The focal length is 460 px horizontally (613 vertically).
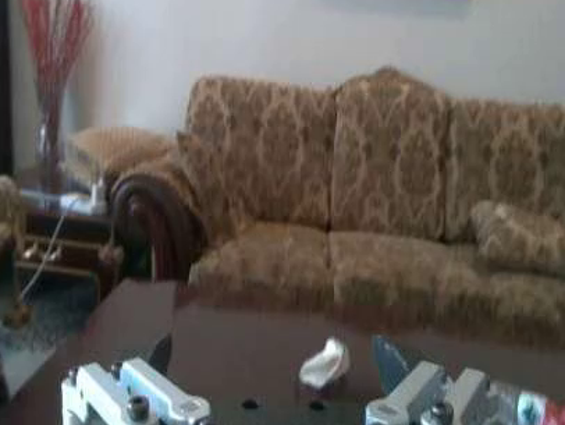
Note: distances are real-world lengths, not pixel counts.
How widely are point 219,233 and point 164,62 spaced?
1.063 meters

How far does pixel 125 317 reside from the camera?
1.036 meters

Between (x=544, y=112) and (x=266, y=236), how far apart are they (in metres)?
1.372

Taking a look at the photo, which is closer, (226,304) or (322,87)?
(226,304)

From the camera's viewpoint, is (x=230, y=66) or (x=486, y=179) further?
(x=230, y=66)

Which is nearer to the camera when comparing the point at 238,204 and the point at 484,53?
the point at 238,204

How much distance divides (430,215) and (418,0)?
866mm

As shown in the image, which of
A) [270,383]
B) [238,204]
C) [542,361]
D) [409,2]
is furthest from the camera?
[409,2]

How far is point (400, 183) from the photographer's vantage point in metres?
2.167

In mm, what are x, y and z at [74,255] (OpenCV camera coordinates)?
(-854, 132, 1790)

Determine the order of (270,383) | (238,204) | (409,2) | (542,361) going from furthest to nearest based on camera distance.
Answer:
(409,2) → (238,204) → (542,361) → (270,383)

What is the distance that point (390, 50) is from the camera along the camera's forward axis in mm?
2421

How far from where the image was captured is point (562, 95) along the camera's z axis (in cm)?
238.8

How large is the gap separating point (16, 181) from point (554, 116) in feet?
8.727

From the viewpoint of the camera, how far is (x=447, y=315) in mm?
1234

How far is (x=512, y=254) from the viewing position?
177.0 centimetres

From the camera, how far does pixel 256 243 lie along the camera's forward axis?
1812 mm

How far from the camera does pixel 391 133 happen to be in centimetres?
218.0

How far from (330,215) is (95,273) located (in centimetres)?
108.4

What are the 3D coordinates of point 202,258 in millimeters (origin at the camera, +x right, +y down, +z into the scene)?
(-310, 130, 1712)

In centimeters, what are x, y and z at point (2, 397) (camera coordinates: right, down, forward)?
(-85.0, 42.0, 130.8)

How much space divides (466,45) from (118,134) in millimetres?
1824

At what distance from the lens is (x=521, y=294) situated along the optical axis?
1628 millimetres
